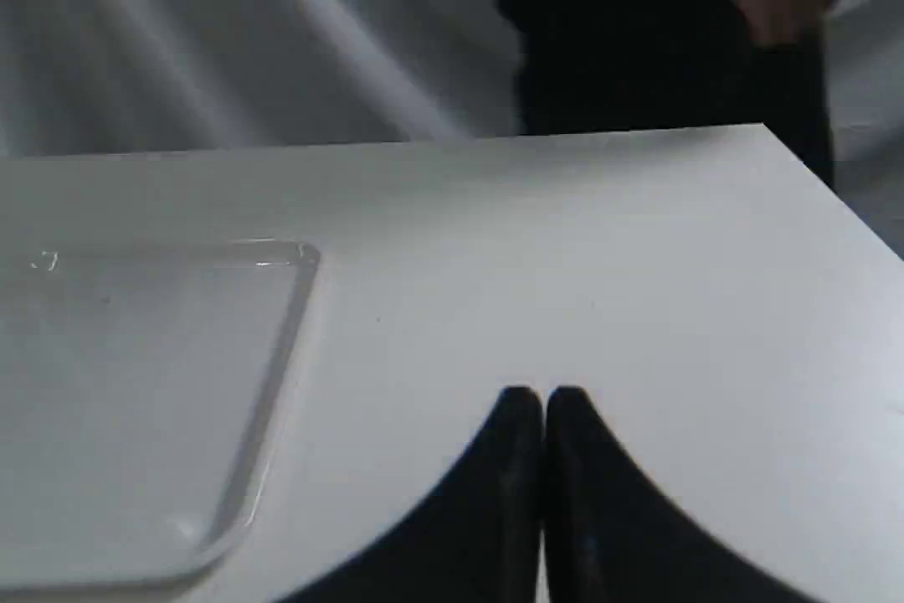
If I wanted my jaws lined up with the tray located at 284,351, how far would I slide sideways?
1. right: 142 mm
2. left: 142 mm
2. left: 142 mm
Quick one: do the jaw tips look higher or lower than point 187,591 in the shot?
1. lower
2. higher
2. higher
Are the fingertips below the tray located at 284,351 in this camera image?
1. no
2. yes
2. yes
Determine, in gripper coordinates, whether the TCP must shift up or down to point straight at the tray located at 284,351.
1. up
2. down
2. down
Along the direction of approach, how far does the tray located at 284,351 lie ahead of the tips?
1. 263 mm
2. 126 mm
1. 263 mm
